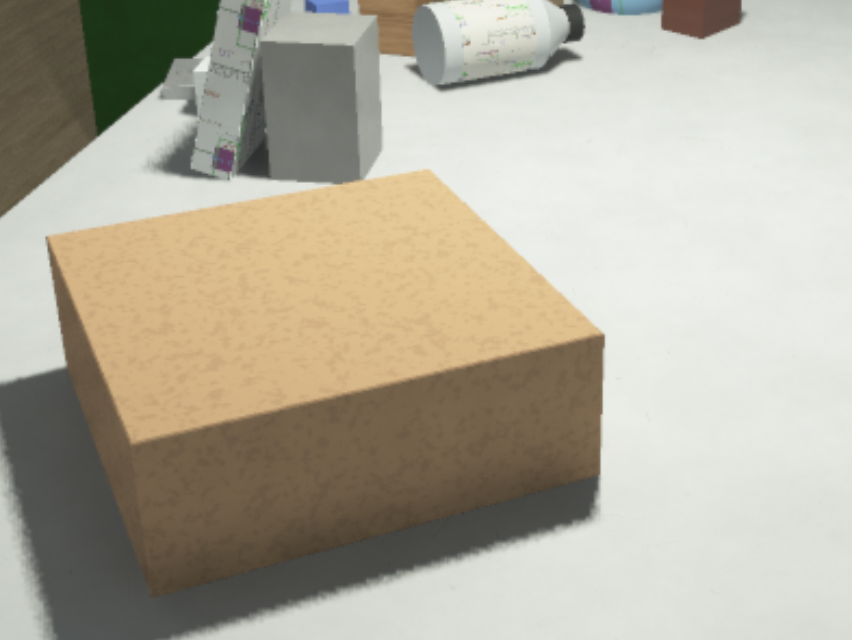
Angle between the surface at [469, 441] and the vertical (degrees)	0 deg
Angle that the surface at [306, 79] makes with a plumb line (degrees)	0 deg
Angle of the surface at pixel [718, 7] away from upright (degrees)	0 deg
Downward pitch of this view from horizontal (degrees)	29 deg
